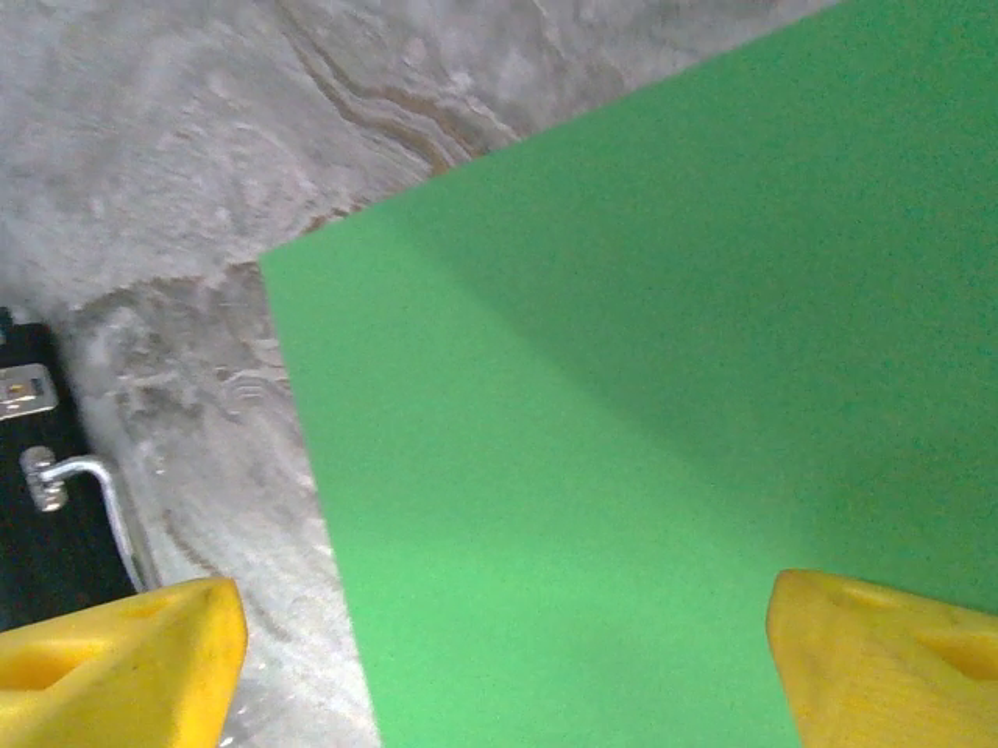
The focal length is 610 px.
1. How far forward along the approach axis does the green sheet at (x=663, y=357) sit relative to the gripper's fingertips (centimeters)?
Approximately 3.2 cm.
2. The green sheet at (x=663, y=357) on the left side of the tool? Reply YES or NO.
NO
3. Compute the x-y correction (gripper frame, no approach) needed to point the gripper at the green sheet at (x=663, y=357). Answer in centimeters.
2.8 cm right / 2.8 cm up.
